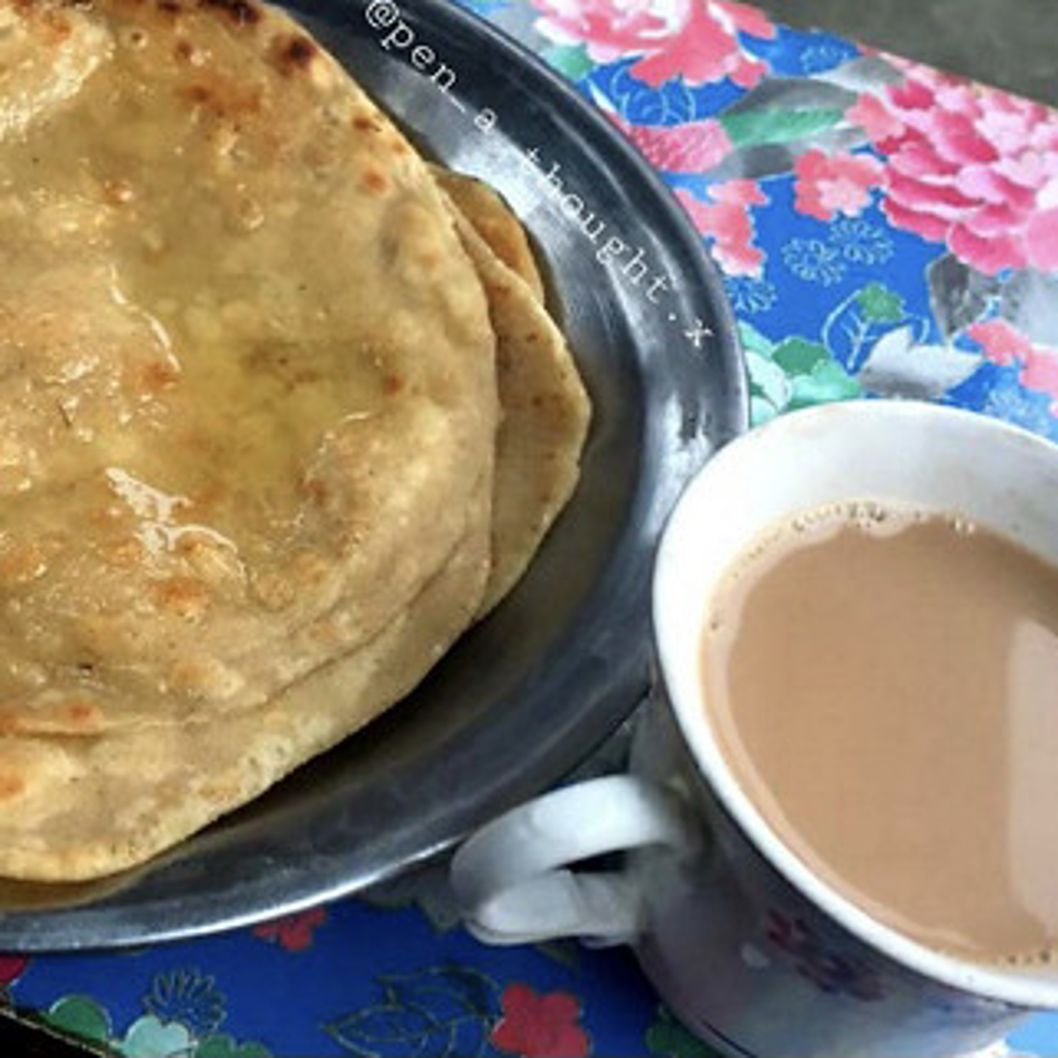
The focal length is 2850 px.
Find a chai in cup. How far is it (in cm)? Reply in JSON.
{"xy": [947, 733], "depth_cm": 38.6}
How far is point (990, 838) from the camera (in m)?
0.380
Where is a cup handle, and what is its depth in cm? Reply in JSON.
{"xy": [542, 855], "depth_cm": 36.9}
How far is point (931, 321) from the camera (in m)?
0.523
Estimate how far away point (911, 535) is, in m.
0.407
